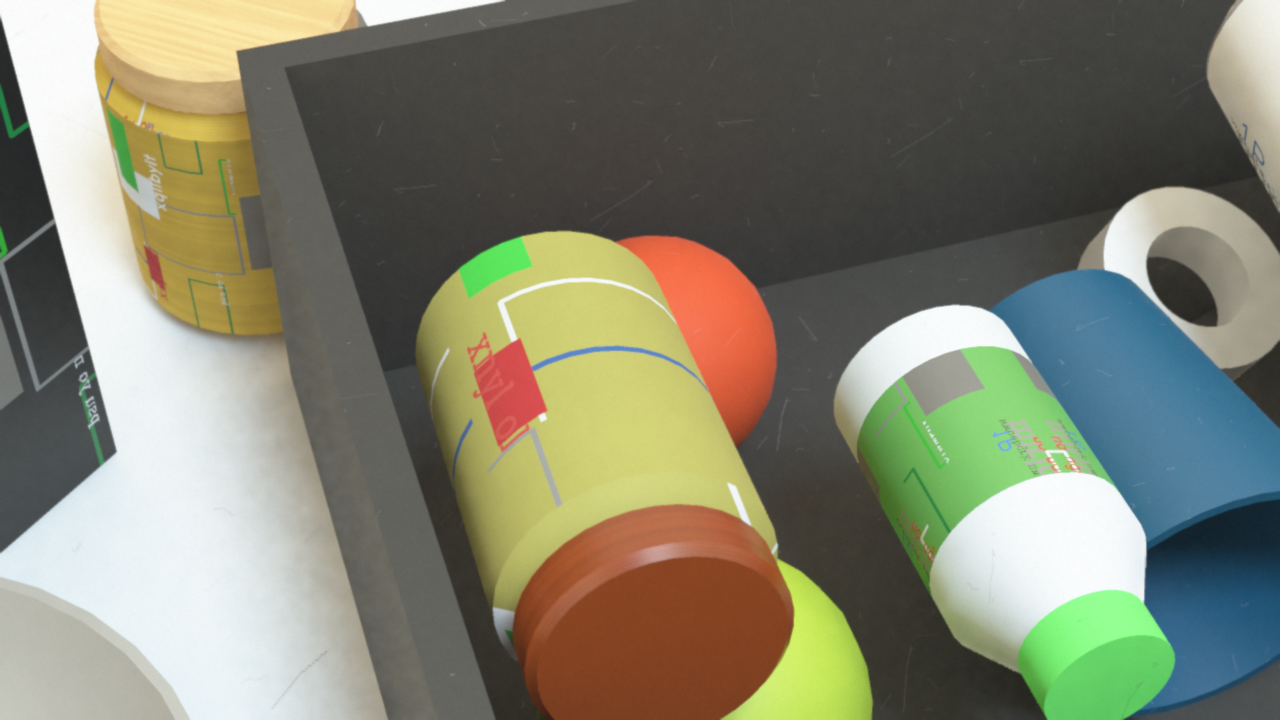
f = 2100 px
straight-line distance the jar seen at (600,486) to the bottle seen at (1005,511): 9.5 cm
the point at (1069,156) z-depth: 64.4 cm
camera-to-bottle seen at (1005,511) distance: 44.8 cm
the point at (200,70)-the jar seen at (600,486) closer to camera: The jar seen at (600,486)
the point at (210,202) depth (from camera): 58.5 cm
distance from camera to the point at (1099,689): 44.1 cm
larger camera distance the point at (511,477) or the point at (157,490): The point at (157,490)
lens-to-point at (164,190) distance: 58.7 cm
